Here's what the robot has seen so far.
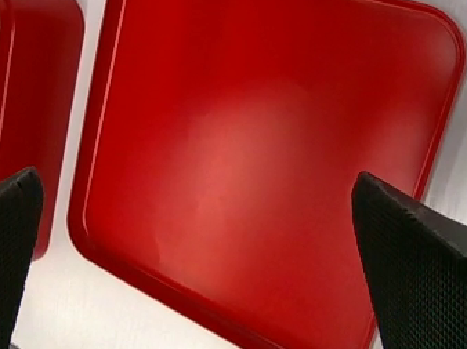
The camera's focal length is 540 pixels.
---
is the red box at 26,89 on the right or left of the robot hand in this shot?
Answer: left
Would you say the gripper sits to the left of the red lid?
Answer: yes
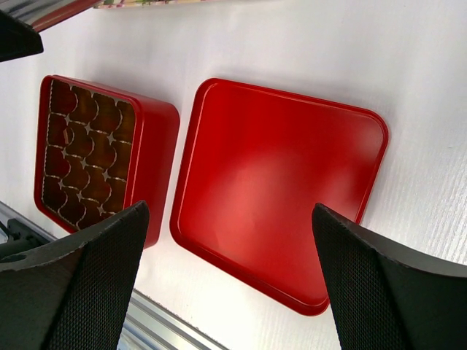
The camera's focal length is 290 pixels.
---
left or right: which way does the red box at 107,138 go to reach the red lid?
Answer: right
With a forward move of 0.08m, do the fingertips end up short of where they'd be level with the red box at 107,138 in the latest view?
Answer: yes
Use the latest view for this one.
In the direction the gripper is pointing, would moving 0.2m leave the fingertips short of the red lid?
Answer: no
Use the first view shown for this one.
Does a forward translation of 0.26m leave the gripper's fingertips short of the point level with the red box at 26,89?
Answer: no
